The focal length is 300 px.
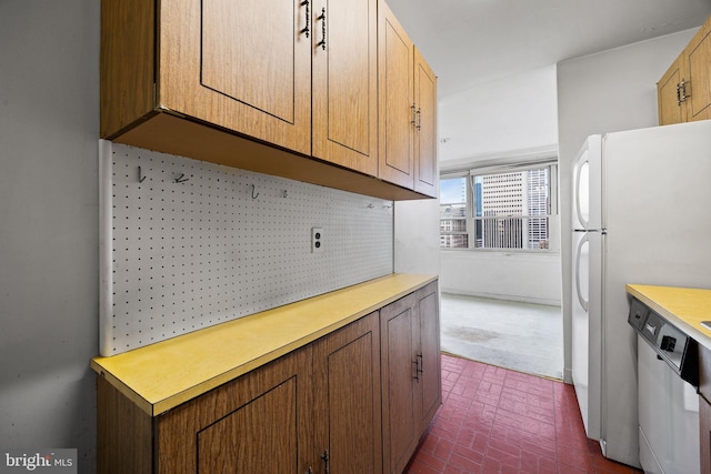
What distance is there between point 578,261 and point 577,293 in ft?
0.72

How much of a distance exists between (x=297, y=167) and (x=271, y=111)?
0.31 meters

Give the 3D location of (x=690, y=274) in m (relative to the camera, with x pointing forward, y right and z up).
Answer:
(1.48, 1.68, -0.19)

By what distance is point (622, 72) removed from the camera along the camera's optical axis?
2.39 m

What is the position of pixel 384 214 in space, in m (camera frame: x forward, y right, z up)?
(2.22, 0.22, 0.17)

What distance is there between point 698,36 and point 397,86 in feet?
6.15

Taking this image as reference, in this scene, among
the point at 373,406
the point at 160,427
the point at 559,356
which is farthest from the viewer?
the point at 559,356

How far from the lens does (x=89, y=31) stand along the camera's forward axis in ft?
2.75

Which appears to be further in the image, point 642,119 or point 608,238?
point 642,119

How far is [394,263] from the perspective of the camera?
236 centimetres

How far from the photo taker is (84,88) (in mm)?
827

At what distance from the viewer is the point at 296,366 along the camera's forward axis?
0.86 meters

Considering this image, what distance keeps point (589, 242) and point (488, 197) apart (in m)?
4.34

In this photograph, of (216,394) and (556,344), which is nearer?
(216,394)

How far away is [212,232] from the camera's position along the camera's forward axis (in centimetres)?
107

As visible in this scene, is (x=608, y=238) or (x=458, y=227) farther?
(x=458, y=227)

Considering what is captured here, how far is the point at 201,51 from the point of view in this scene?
0.69 meters

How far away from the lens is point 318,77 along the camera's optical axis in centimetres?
101

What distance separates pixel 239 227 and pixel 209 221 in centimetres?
13

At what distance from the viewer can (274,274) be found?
1.32m

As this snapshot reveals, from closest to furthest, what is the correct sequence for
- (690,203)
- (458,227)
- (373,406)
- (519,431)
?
(373,406)
(690,203)
(519,431)
(458,227)

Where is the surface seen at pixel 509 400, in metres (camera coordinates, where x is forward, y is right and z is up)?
(2.22, 1.16, -1.23)

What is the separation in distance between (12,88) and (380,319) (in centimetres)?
133
